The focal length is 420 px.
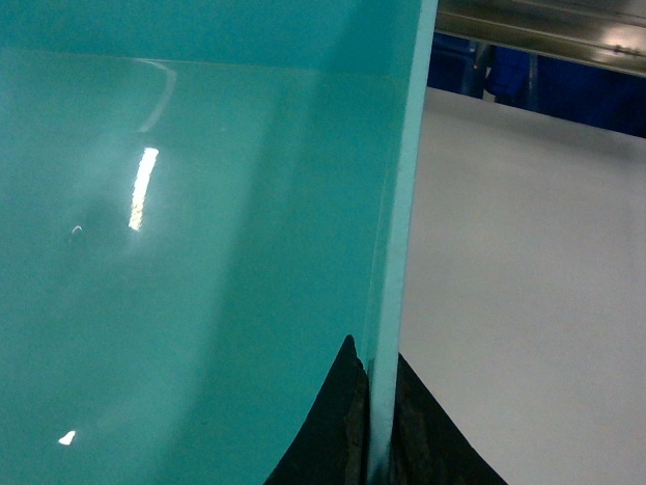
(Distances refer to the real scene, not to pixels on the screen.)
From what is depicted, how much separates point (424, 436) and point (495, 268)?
0.942 feet

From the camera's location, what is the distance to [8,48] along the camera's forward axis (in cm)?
24.4

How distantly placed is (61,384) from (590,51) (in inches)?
16.48

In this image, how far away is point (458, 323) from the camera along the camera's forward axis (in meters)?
0.309

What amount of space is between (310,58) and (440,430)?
191 millimetres

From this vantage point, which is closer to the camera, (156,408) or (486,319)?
(156,408)

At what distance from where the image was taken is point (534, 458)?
0.887 ft

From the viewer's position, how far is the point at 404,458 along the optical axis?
0.068m

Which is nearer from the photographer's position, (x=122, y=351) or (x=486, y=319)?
(x=122, y=351)

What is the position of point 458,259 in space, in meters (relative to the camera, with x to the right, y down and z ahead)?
(0.109, 0.013, 0.331)

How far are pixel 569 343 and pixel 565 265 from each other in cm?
6.3

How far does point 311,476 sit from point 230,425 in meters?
0.119

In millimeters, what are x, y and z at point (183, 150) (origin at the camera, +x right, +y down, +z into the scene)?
(-70, -46, 211)

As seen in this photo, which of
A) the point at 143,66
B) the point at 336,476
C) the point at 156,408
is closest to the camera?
the point at 336,476

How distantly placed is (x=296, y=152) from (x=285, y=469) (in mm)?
163

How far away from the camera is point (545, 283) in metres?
0.323

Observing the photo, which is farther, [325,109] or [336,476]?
[325,109]

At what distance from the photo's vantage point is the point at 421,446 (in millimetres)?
66

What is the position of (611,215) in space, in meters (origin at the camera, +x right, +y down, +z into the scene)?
(0.245, -0.023, 0.347)

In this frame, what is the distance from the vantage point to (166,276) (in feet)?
0.624

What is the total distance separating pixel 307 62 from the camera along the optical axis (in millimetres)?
214

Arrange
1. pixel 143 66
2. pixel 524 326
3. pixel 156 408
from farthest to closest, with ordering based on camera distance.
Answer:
pixel 524 326, pixel 143 66, pixel 156 408

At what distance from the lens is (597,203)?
352mm
